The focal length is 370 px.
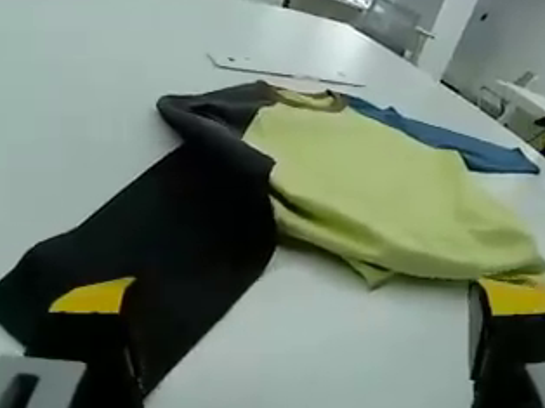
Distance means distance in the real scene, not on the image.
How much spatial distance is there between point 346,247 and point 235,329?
3.71 inches

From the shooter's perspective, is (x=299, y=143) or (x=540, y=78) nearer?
(x=299, y=143)

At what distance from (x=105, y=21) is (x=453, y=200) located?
1.760ft

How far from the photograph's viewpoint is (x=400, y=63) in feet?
3.060

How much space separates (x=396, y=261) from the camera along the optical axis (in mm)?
239

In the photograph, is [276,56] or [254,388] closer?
[254,388]

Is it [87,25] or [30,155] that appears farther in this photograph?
[87,25]

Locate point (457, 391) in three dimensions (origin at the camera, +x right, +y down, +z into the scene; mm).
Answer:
(107, 121, 183)

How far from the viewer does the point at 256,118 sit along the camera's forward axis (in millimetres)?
358

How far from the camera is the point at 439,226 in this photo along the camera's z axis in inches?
11.62

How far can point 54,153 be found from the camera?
0.232 m

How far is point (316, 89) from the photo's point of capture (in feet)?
1.693

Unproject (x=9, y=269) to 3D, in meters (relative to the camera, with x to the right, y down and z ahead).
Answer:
(-0.138, 0.042, 0.155)

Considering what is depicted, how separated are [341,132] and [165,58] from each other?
0.792ft

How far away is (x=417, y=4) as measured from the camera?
3729 mm

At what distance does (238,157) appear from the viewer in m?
0.236

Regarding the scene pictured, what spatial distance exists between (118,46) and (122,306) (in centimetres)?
41.4
